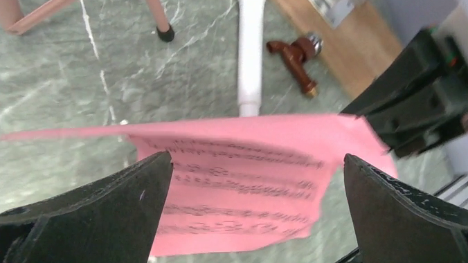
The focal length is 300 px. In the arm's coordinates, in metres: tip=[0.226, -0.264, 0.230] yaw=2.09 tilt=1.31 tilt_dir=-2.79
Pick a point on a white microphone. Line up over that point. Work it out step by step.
White microphone: pixel (251, 39)
Spot straight below the gripper: (157, 201)
Gap right in the picture ≈ 0.083 m
Gap up in the picture ≈ 0.218 m
Picture right, in the arm's axes = (cos(yaw), sin(yaw)) = (cos(2.09), sin(2.09)) = (-0.496, 0.868)
Picture up, in the arm's axes = (-sin(yaw), cos(yaw)) = (-0.868, -0.496)
Move = gap right × picture right + gap up × picture up = 0.083 × (-0.496, 0.868) + 0.218 × (-0.868, -0.496) = (-0.230, -0.036) m
Target = tip + move = (0.226, -0.264) + (-0.230, -0.036) = (-0.004, -0.300) m
Distance to move = √((-0.230)² + (-0.036)²) = 0.233 m
Lined up before moving (within 0.02 m)? 0.233 ≥ 0.02, so no
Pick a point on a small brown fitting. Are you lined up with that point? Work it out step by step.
Small brown fitting: pixel (295, 60)
Spot straight below the gripper: (157, 201)
Gap right in the picture ≈ 0.163 m
Gap up in the picture ≈ 0.218 m
Picture right, in the arm's axes = (cos(yaw), sin(yaw)) = (cos(2.09), sin(2.09)) = (-0.496, 0.868)
Picture up, in the arm's axes = (-sin(yaw), cos(yaw)) = (-0.868, -0.496)
Move = gap right × picture right + gap up × picture up = 0.163 × (-0.496, 0.868) + 0.218 × (-0.868, -0.496) = (-0.270, 0.033) m
Target = tip + move = (0.226, -0.264) + (-0.270, 0.033) = (-0.044, -0.231) m
Distance to move = √((-0.270)² + 0.033²) = 0.272 m
Lined up (within 0.02 m)? 0.272 ≥ 0.02, so no
